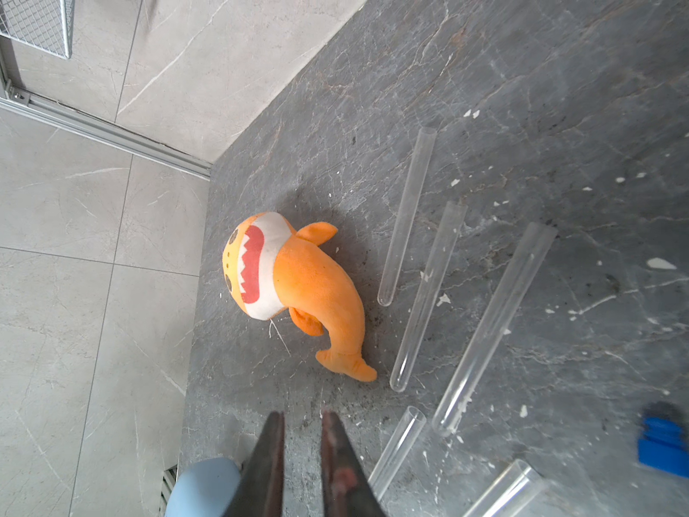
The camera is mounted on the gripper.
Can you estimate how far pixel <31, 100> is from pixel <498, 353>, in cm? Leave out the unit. 87.8
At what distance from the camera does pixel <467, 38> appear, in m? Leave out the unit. 0.260
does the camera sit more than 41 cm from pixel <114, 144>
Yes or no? yes
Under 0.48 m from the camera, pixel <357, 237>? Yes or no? yes
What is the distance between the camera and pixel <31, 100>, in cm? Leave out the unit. 50.8
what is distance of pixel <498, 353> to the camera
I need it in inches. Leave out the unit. 8.2
